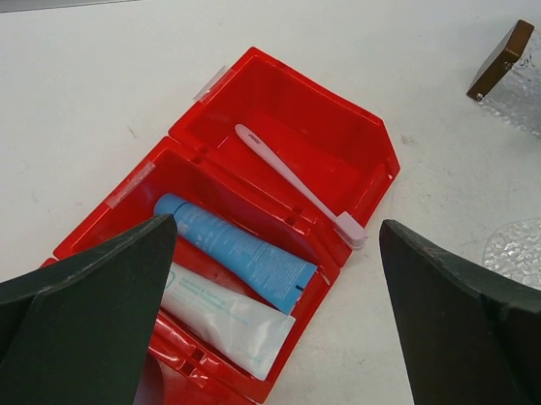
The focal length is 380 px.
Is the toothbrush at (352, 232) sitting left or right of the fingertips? right
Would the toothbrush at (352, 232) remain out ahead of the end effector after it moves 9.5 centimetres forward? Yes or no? no
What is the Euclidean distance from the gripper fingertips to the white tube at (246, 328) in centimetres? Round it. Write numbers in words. sixteen centimetres
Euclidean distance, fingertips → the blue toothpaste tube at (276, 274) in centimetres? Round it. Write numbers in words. sixteen centimetres
